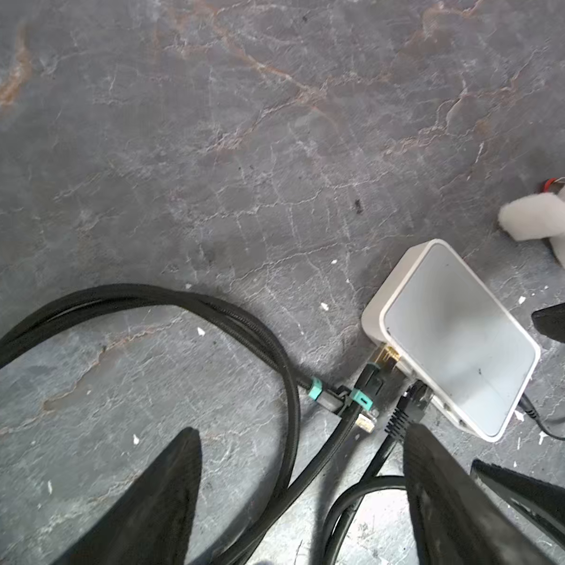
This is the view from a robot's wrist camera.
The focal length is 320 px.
In the camera image, does the small white plush toy at <560, 215> fail to be on the gripper's left?
yes
If this photo is mirrored horizontally, which side of the small white plush toy at <560, 215> will the switch at <453, 337> be on, right or left?
right
Does dragging the switch at <453, 337> rightward take it away from the middle of the image?
yes
